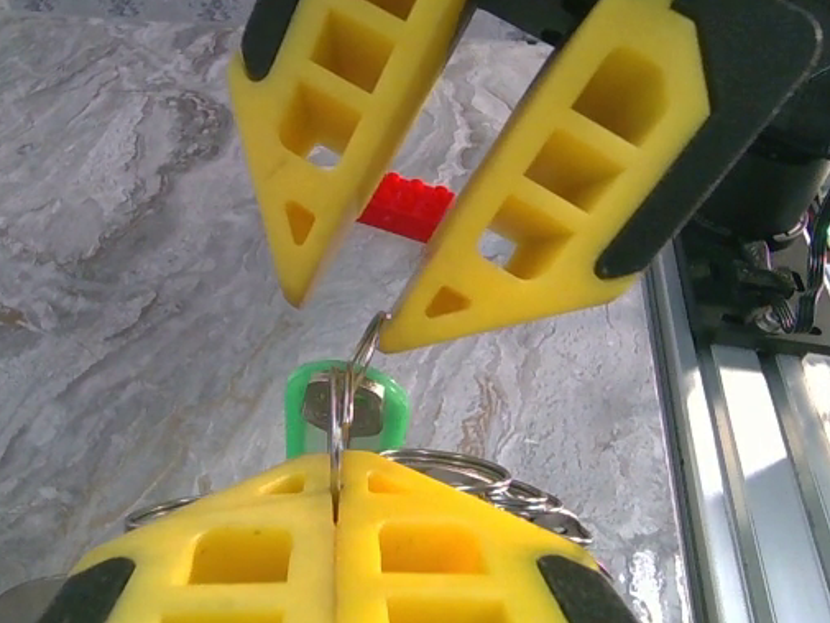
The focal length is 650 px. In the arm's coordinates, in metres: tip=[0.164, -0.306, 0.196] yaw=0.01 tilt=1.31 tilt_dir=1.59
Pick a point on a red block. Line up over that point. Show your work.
Red block: at (406, 203)
Going straight down, the gripper lands: below the image
Error right in the image ≈ 0.039 m
Error up in the image ≈ 0.268 m
Image right, in the arm's axes = (cos(yaw), sin(yaw)) = (cos(0.01), sin(0.01)) = (1.000, 0.010)
Image up, in the arm's axes = (-sin(yaw), cos(yaw)) = (-0.010, 1.000)
Move = error right × image right + error up × image up = 0.039 × (1.000, 0.010) + 0.268 × (-0.010, 1.000) = (0.036, 0.268) m
Target = tip + move = (0.164, -0.306) + (0.036, 0.268) = (0.200, -0.038) m
Distance to move = √(0.036² + 0.268²) = 0.270 m
Lined up before moving (within 0.02 m)? 0.270 ≥ 0.02, so no
